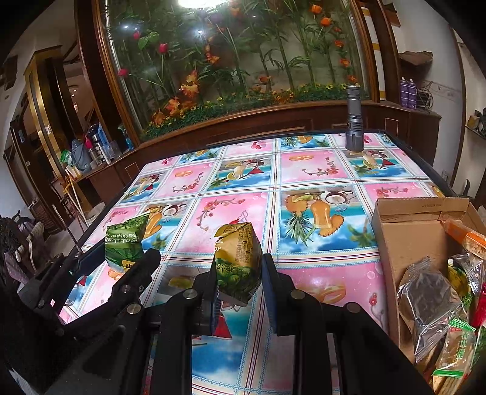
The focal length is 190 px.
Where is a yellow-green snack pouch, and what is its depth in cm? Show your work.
Pixel: (237, 249)
Edge pixels: (215, 263), (261, 265)
Span in pixels = sqrt((261 - 215)^2 + (265 - 263)^2) = 46 px
Actual span: about 2.8 cm
Depth = focal length * actual span / span in pixels = 190 * 2.8 / 46 = 11.6 cm
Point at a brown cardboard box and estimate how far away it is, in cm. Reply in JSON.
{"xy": [394, 225], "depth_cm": 18.0}
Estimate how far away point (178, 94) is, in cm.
104.1
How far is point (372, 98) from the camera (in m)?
0.857
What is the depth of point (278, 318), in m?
0.068
